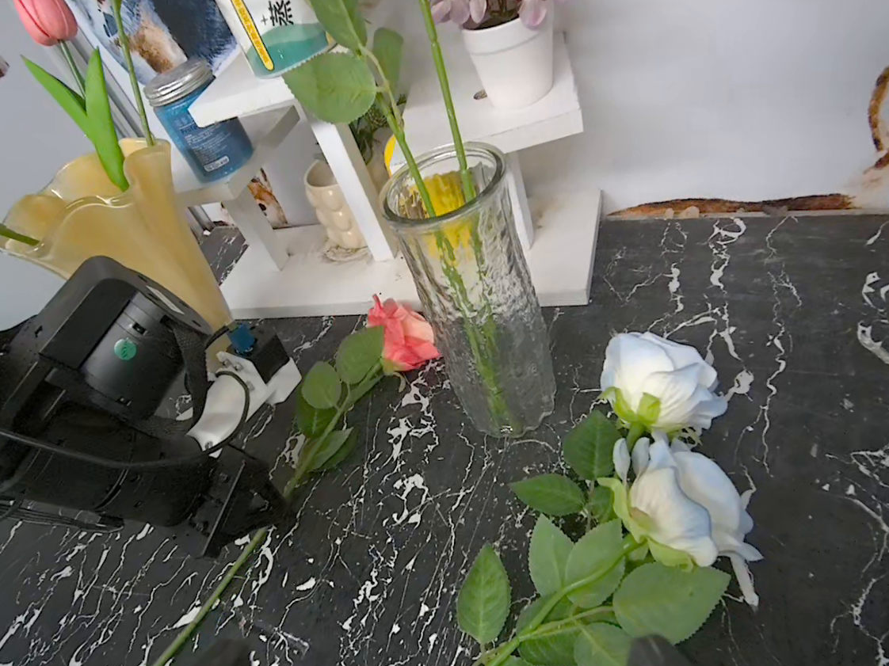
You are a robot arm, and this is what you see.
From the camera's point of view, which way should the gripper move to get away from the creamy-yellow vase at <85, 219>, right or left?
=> Right.
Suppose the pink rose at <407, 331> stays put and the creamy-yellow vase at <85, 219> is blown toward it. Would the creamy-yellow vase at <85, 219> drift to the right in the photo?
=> Yes.
